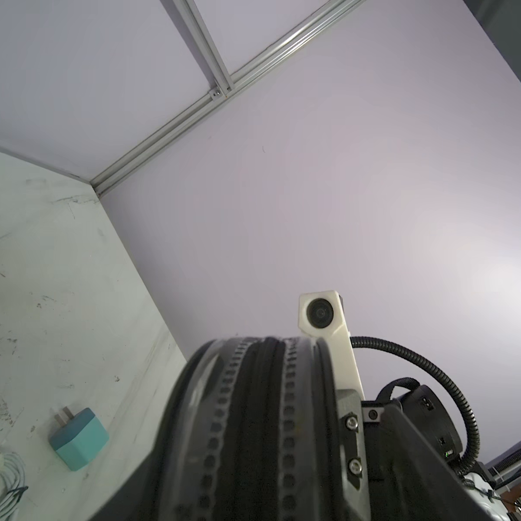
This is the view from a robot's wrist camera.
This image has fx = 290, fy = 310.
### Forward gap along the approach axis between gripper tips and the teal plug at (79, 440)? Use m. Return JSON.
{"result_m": 0.143}

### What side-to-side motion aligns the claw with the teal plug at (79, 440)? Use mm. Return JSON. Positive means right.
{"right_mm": -242}

